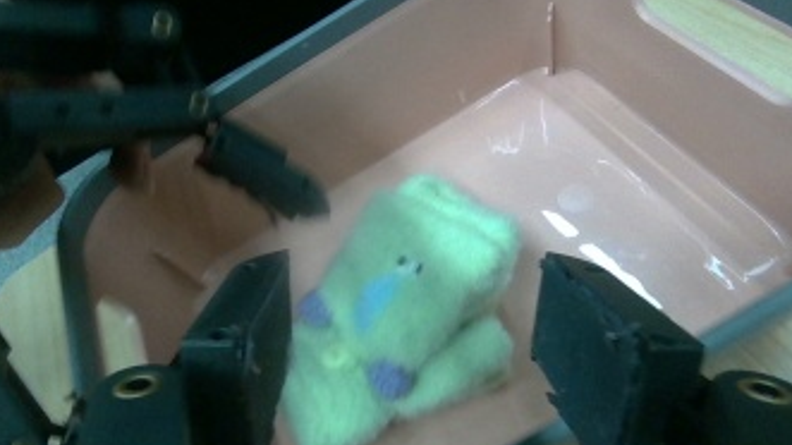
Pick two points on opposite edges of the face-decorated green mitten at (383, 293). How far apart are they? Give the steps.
True span ≈ 7.6 cm
Edges: (352, 233), (440, 403)
Span in pixels = √((440 − 352)² + (403 − 233)²) = 191 px
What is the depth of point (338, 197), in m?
0.287
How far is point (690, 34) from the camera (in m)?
0.204
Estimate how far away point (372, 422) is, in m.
0.184
